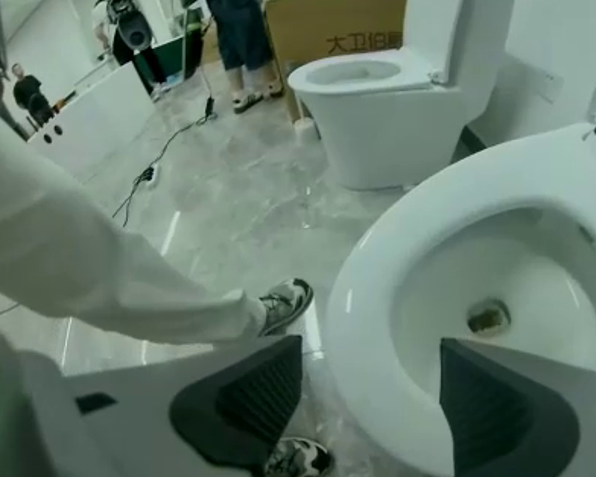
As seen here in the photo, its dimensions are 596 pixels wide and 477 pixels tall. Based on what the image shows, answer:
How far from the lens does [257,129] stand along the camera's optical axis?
4.175ft

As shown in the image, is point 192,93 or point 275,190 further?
point 192,93

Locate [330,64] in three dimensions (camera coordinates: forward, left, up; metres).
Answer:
(0.666, -0.078, 0.593)

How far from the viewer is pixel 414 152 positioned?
2.105 ft

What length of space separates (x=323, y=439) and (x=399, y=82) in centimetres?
91.9

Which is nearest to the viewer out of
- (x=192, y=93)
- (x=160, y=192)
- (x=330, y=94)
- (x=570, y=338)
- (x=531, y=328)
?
(x=570, y=338)

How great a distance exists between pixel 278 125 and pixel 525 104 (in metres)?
1.174

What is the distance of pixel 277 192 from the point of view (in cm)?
93.0

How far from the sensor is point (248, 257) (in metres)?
0.797

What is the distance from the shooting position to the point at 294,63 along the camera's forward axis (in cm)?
86.2

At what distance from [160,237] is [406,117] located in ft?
3.456

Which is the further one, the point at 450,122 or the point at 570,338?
the point at 450,122

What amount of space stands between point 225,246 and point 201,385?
0.827 m

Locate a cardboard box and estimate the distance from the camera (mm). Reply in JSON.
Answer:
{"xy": [333, 37], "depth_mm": 755}

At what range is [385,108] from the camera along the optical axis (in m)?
0.521

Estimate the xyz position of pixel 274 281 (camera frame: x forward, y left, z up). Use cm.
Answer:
(72.0, 7.4, -13.2)

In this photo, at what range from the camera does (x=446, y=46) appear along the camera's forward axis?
37.0 centimetres

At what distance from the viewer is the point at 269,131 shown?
122.5cm
